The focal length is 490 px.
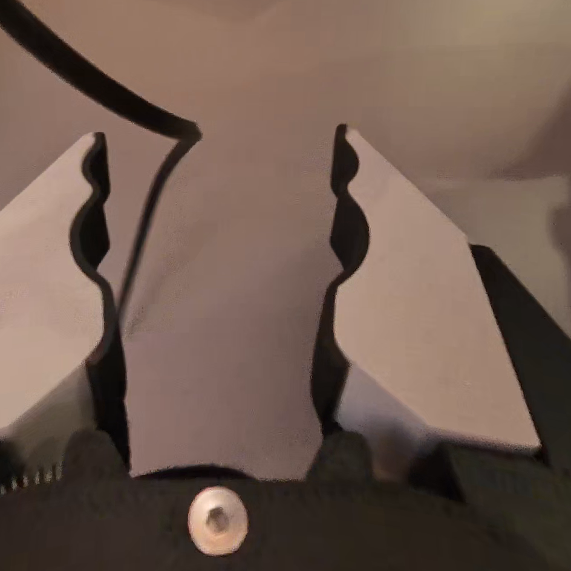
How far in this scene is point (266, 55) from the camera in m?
0.34

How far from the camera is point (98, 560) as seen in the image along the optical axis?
51mm

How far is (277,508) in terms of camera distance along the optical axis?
0.185ft

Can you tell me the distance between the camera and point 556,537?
0.205ft

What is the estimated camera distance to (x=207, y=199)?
1.051 ft

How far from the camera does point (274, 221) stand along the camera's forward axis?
0.33m

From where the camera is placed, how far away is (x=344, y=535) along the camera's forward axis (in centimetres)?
5.6

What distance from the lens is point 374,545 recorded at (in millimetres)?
56
